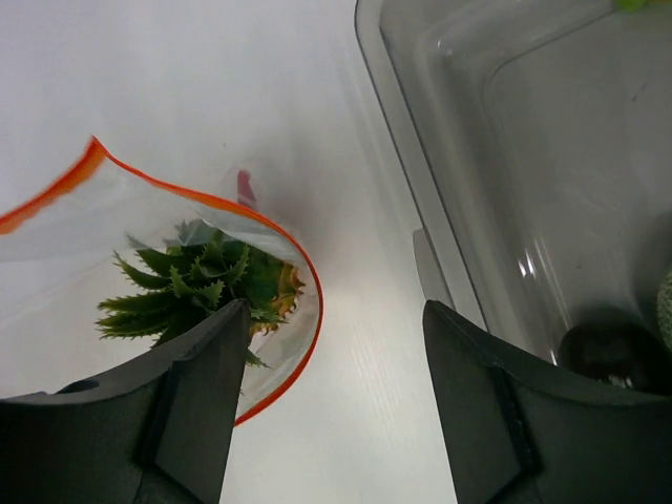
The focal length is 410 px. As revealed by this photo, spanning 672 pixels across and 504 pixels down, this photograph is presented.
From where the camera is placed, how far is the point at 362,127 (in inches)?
13.85

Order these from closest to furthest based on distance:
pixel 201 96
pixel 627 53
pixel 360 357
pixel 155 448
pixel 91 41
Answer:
pixel 155 448
pixel 627 53
pixel 360 357
pixel 201 96
pixel 91 41

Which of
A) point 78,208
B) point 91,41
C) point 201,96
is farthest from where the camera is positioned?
point 78,208

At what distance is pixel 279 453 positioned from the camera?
417 mm

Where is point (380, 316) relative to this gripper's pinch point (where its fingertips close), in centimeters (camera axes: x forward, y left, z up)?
(21.5, -3.7, -3.4)

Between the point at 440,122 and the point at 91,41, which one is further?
the point at 91,41

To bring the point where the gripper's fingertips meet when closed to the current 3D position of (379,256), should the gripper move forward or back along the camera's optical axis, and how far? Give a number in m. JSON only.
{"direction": "forward", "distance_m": 0.210}

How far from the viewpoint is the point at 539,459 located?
0.210 feet

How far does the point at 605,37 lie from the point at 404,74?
0.467 ft

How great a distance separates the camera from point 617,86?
0.937 feet

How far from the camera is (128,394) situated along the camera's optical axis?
0.222 ft

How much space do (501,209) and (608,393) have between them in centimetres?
27.2

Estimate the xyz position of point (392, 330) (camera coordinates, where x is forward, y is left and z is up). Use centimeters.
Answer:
(36.2, -4.6, -6.5)

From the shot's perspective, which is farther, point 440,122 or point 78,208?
point 78,208

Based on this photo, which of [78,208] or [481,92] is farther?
[78,208]

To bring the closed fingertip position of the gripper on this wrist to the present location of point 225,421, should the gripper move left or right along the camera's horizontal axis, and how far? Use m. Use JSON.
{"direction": "left", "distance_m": 0.031}

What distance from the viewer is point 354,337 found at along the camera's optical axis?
0.375 m

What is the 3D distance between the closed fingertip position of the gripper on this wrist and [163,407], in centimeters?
8.0

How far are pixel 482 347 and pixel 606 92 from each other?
0.281 meters

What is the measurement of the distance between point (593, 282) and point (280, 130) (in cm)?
28.9

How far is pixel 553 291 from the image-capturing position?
313 mm

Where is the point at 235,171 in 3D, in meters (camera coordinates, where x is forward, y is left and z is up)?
(0.400, 0.102, 0.083)

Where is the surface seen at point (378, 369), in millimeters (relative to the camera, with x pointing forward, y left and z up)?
(370, -34, -101)

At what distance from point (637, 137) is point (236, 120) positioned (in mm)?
330

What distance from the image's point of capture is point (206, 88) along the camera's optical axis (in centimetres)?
40.2

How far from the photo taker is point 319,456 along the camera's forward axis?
401 mm

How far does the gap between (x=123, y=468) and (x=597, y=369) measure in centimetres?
28.2
